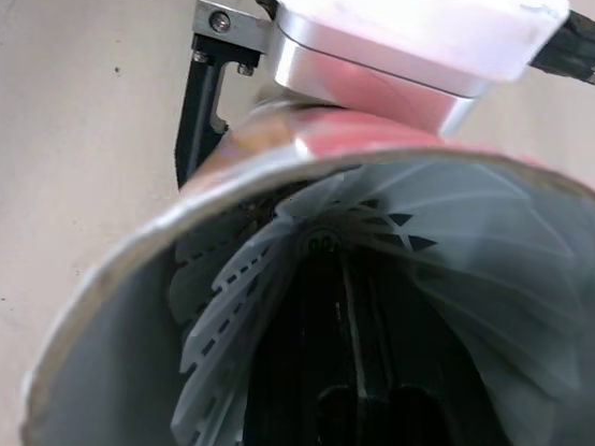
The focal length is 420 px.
The photo places the spot at 464,308 at a depth of 3 inches.
The spot at 69,176 has a depth from the camera of 7 inches.
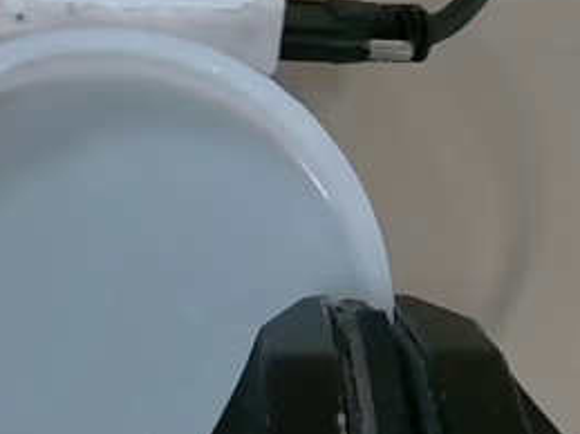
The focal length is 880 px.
The photo places the lid located at 50,347 at a depth of 4 inches.
The spot at 500,184 has a depth from the camera of 11 inches.
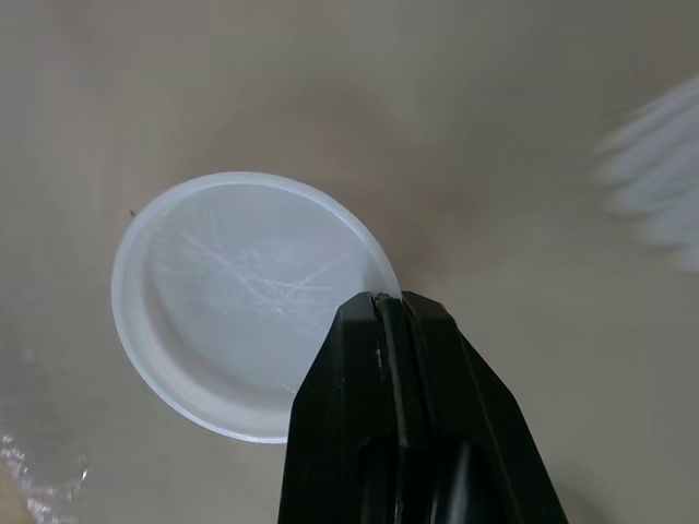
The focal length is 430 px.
The photo places the white lid located at 217,295 at a depth of 4 inches.
The spot at 298,302 has a depth from the camera of 4 inches.
